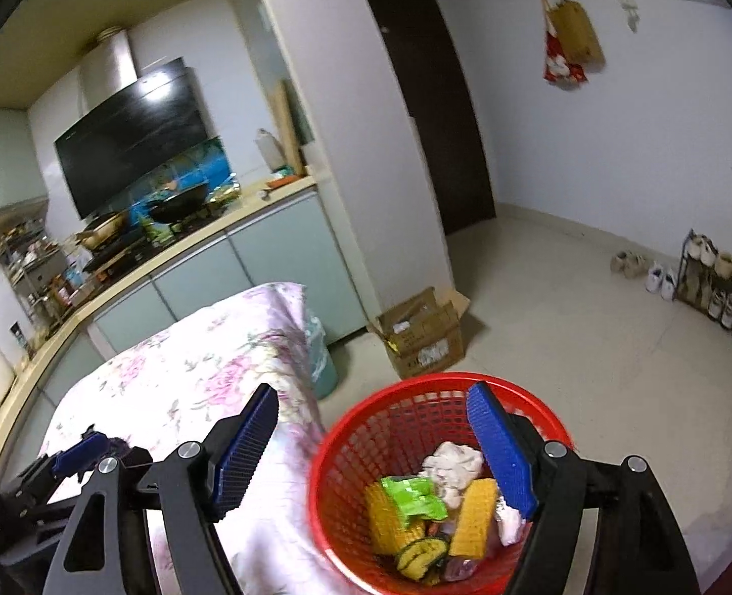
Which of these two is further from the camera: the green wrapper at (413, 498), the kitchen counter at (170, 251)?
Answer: The kitchen counter.
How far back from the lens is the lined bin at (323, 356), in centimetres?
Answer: 114.9 cm.
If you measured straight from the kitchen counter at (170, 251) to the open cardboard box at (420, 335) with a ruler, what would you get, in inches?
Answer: 38.5 in.
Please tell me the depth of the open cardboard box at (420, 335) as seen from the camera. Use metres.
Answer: 1.038 m.
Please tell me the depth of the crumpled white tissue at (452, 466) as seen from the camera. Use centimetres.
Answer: 25.1 cm.
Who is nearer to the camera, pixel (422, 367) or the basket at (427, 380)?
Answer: The basket at (427, 380).
